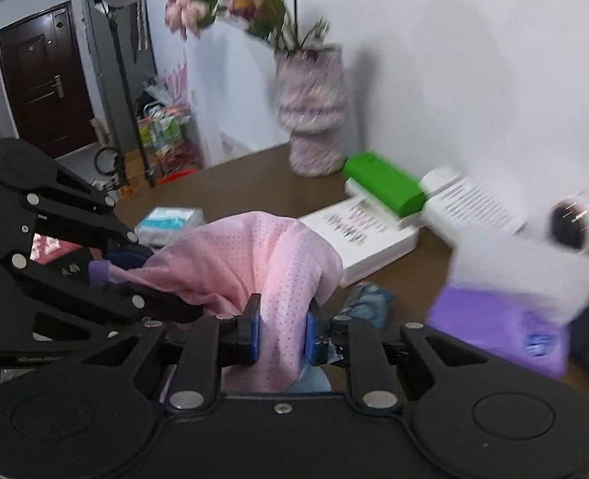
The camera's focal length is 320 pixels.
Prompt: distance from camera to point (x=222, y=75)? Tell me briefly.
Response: Somewhere near 117.8 centimeters.

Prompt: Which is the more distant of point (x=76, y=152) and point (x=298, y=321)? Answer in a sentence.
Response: The more distant is point (x=76, y=152).

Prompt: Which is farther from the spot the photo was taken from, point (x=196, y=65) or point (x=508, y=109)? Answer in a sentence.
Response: That's point (x=196, y=65).

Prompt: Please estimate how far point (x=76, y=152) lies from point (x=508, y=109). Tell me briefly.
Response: Around 458.7 centimeters, point to point.

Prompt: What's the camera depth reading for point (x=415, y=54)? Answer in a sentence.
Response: That's 44.9 centimeters.

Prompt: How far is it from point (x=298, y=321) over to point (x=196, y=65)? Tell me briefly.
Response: About 161.9 centimeters apart.

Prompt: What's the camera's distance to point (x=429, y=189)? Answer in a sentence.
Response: Point (x=429, y=189) sits about 42.8 centimeters away.

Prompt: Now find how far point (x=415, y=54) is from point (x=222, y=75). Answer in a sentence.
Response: It's about 94.2 centimeters.

